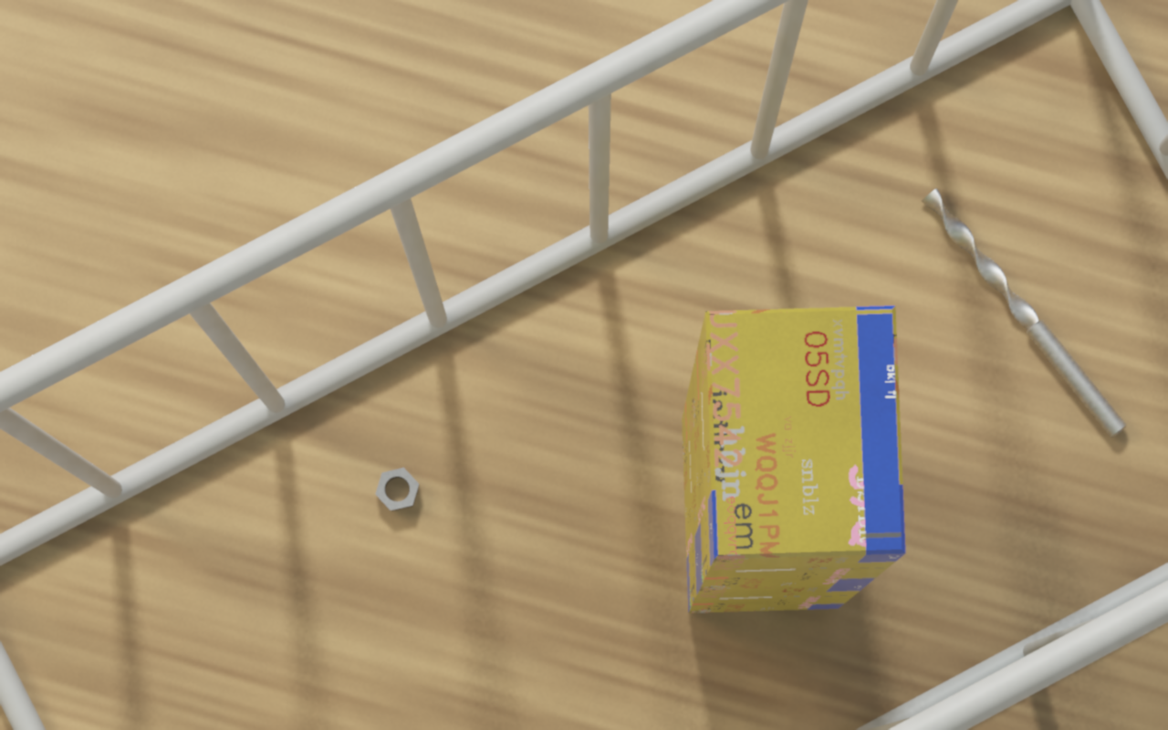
Q1. Depth-wise, how much farther is point (220, 22) than the box @ (792, 458) (centimetres)? Leave out the unit.
A1. 21.3

Q2. Depth-wise, how much farther is the nut @ (390, 477) than point (836, 486) (centimetres)? Leave out the unit.
A2. 19.4

Q3. Taking 200 cm as the threshold, is point (24, 549) beyond it from the camera? Answer yes or no.
A3. no

Q4. Looking at this photo, what's the depth of point (323, 305) (centimetres)? Leave out the unit.
A4. 90.5

Q5. Measure the straight-line distance from the nut @ (390, 477) to the box @ (792, 458). In centimetres, please. Leave out the unit.
A5. 21.3

